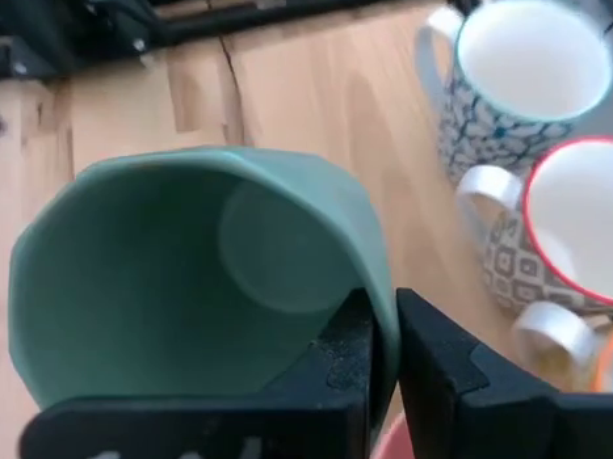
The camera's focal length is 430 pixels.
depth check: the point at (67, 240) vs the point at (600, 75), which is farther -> The point at (600, 75).
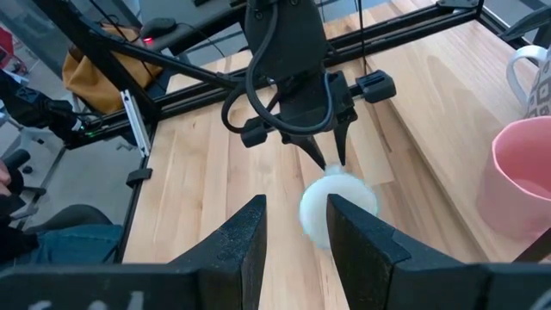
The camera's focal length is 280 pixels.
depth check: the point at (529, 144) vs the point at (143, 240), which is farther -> The point at (143, 240).
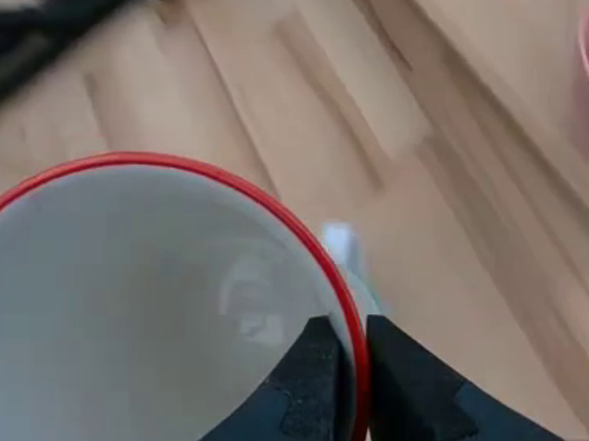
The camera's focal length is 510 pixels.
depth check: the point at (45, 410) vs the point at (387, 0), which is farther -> The point at (387, 0).
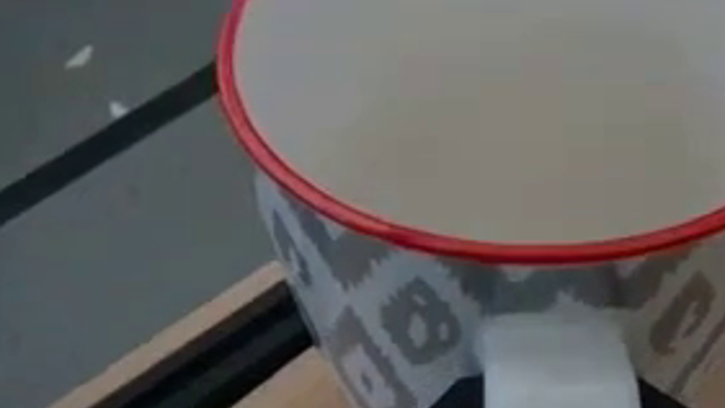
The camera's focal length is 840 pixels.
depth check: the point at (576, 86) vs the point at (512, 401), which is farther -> The point at (576, 86).
